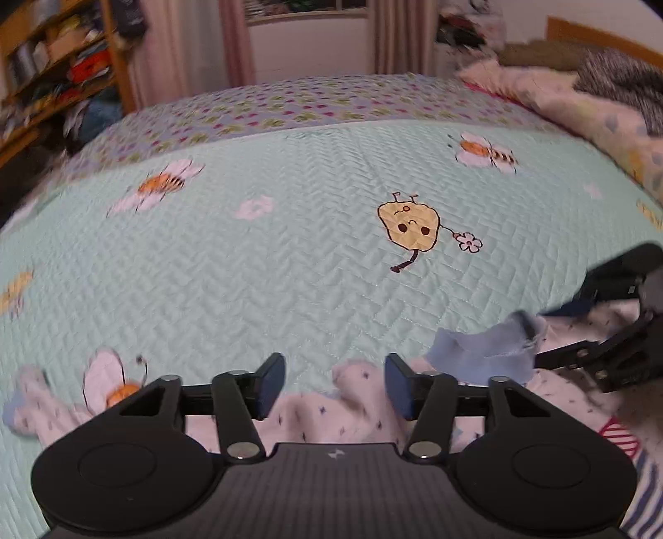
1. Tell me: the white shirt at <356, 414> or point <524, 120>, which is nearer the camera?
the white shirt at <356, 414>
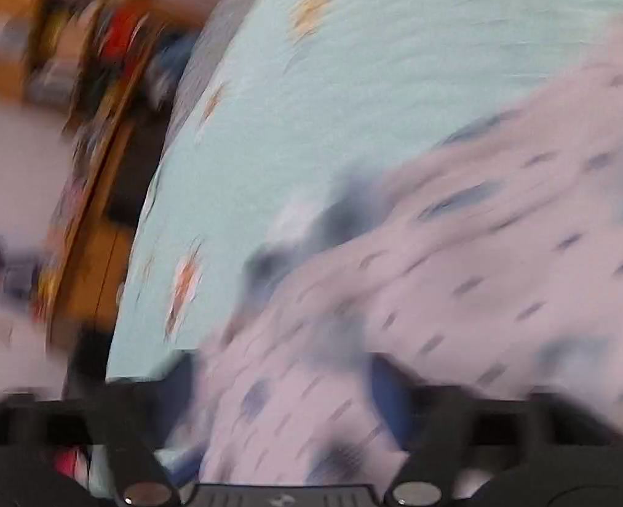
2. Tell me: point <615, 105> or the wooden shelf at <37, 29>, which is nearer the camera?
point <615, 105>
